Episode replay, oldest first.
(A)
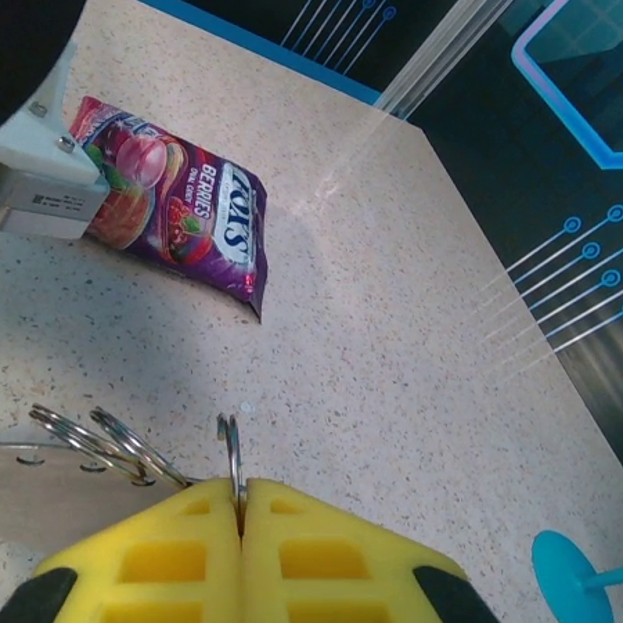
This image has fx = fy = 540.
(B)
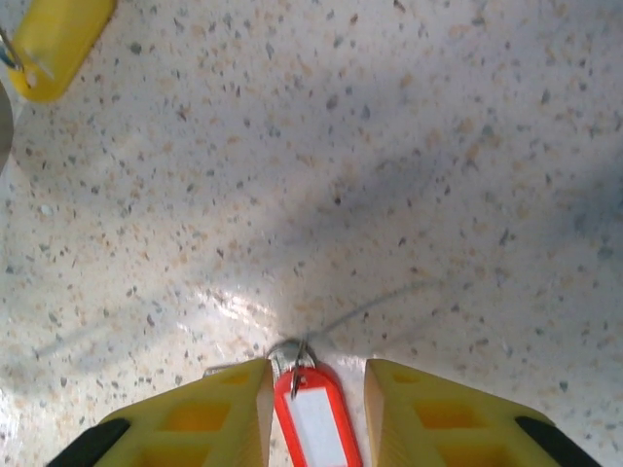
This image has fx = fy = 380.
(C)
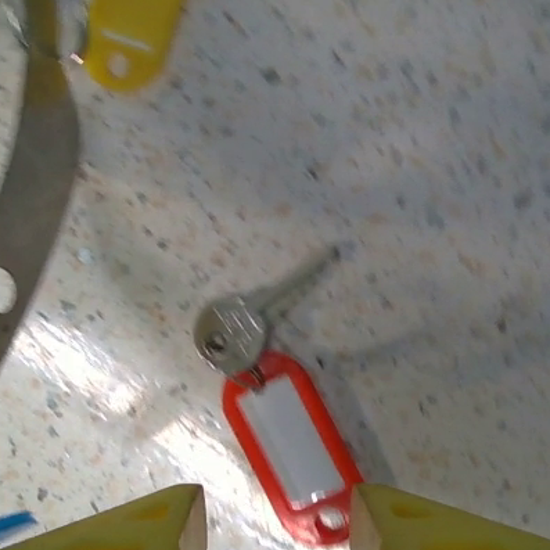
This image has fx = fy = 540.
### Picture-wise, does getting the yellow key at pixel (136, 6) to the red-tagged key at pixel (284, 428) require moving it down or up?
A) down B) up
A)

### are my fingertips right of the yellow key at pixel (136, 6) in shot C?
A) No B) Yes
B)

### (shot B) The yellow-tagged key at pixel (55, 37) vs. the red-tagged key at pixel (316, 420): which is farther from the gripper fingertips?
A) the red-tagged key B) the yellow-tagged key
B)

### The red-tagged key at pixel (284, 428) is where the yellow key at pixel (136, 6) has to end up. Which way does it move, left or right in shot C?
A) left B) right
B)

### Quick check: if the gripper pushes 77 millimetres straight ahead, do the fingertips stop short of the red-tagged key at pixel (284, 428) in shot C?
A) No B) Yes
A)

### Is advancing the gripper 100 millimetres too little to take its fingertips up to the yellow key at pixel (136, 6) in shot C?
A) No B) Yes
A)

